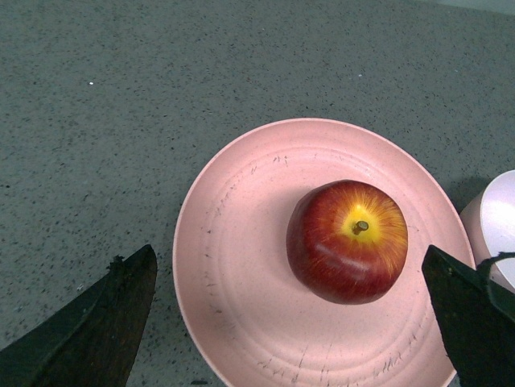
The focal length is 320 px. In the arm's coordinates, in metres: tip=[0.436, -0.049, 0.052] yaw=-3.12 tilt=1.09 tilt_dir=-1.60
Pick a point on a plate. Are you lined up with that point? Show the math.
Plate: pixel (263, 332)
Spot straight below the gripper: (246, 333)
Gap right in the picture ≈ 0.012 m
Gap up in the picture ≈ 0.002 m
Picture right, in the arm's axes = (cos(yaw), sin(yaw)) = (cos(-3.12), sin(-3.12)) = (-1.000, -0.022)
Picture up, in the arm's axes = (-sin(yaw), cos(yaw)) = (0.022, -1.000)
Move = gap right × picture right + gap up × picture up = 0.012 × (-1.000, -0.022) + 0.002 × (0.022, -1.000) = (-0.012, -0.002) m
Goal = tip + move = (0.436, -0.049) + (-0.012, -0.002) = (0.424, -0.051) m
Distance to move = √((-0.012)² + (-0.002)²) = 0.012 m
Lined up (within 0.02 m)? 0.012 < 0.02, so yes
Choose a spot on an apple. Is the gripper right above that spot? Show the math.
Apple: pixel (348, 229)
Spot straight below the gripper: (246, 333)
Gap right in the picture ≈ 0.052 m
Gap up in the picture ≈ 0.047 m
Picture right, in the arm's axes = (cos(yaw), sin(yaw)) = (cos(-3.12), sin(-3.12)) = (-1.000, -0.022)
Picture up, in the arm's axes = (-sin(yaw), cos(yaw)) = (0.022, -1.000)
Move = gap right × picture right + gap up × picture up = 0.052 × (-1.000, -0.022) + 0.047 × (0.022, -1.000) = (-0.051, -0.048) m
Goal = tip + move = (0.436, -0.049) + (-0.051, -0.048) = (0.385, -0.097) m
Distance to move = √((-0.051)² + (-0.048)²) = 0.070 m
Lined up (within 0.02 m)? 0.070 ≥ 0.02, so no
